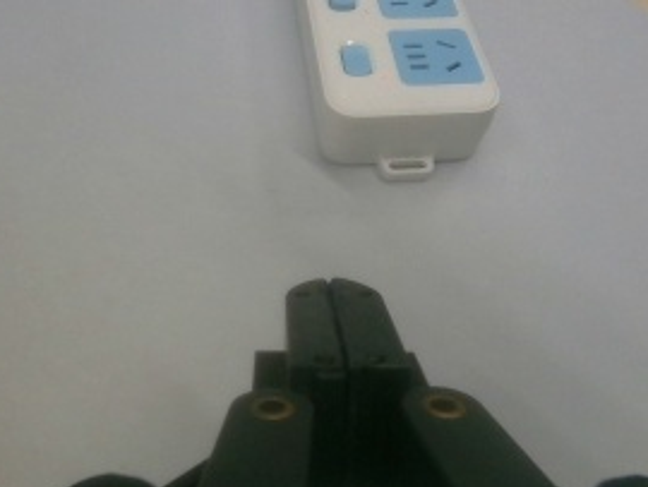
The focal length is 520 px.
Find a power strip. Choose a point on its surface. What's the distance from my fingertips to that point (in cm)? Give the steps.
Where the fingertips would meet: at (323, 327), depth ≈ 11.2 cm
Power strip: at (404, 89), depth ≈ 20.6 cm
Ahead = object depth - fingertip depth = 20.6 - 11.2 = 9.4 cm
Right of the fingertips ≈ 4.0 cm
Down from the fingertips ≈ -8.7 cm
Total distance = sqrt(ahead^2 + right^2 + down^2) = sqrt(9.4^2 + 4.0^2 + (-8.7)^2) = 13.4 cm
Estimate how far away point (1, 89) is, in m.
0.238
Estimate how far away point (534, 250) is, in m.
0.206
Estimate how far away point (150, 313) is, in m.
0.186
